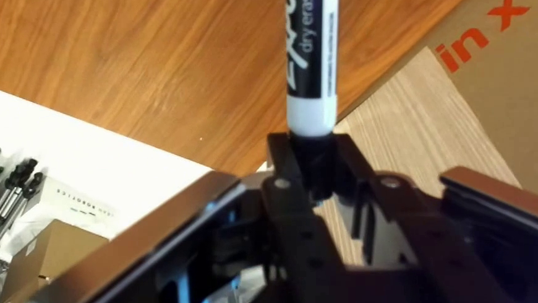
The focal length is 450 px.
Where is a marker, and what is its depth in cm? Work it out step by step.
Position in the image: (307, 55)
Edges: (286, 13), (337, 13)
Apparent size = 337 - 286 = 51 px
Physical size ≈ 1.6 cm
Distance = focal length · physical size / apparent size = 450 · 1.6 / 51 = 14.1 cm
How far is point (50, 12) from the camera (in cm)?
34.2
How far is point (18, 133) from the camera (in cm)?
147.7
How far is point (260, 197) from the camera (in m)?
0.126
